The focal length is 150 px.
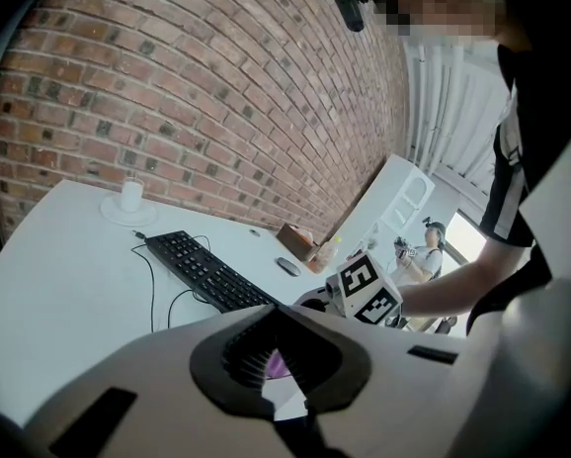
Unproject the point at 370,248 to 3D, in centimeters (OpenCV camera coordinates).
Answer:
(98.1, 22.2, 159.5)

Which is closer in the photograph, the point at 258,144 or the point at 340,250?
the point at 258,144

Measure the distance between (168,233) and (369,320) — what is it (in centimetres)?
43.1

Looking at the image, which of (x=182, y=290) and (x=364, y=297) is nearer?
(x=364, y=297)

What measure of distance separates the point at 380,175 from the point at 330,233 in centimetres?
80.8

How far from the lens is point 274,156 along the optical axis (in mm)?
609

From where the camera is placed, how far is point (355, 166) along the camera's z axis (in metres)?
1.09

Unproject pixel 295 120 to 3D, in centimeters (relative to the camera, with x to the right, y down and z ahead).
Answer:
(4.9, -46.0, 55.6)

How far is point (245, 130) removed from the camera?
1.522ft

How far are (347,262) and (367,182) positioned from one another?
4.982 feet

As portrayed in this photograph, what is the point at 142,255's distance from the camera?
22.6cm

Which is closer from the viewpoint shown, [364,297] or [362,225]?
[364,297]

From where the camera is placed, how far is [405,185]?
1224 millimetres

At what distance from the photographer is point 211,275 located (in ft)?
0.94

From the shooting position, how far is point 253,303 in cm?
29.4

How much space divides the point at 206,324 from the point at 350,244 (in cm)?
152.8

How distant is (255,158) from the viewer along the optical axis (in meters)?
0.56
